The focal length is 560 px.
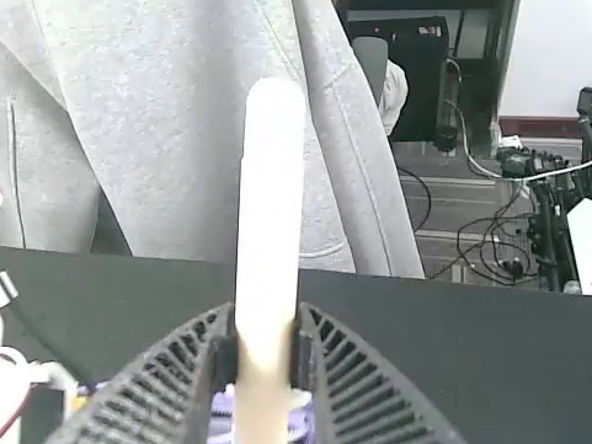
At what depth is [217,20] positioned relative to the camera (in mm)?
531

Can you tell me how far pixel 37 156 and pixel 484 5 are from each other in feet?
3.96

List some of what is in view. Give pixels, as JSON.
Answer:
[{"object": "white stick", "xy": [270, 208]}]

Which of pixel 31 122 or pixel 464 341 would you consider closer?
pixel 464 341

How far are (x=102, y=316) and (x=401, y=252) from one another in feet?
1.27

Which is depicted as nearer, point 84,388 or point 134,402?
point 134,402

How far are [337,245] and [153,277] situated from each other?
23.1 centimetres

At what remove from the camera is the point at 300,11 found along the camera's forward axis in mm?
539

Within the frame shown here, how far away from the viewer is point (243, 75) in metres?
0.56

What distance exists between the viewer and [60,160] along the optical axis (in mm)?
674

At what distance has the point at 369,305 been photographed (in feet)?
1.53

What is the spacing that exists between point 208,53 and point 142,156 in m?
0.15

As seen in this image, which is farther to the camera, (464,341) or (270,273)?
(464,341)

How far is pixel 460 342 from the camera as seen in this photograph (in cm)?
43.3

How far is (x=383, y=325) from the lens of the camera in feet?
1.49

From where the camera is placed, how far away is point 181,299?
0.50 meters

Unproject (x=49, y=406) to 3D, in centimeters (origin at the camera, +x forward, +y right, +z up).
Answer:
(44.6, -19.7, -14.8)

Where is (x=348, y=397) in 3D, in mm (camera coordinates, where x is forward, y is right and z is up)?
(98, 9, -31)
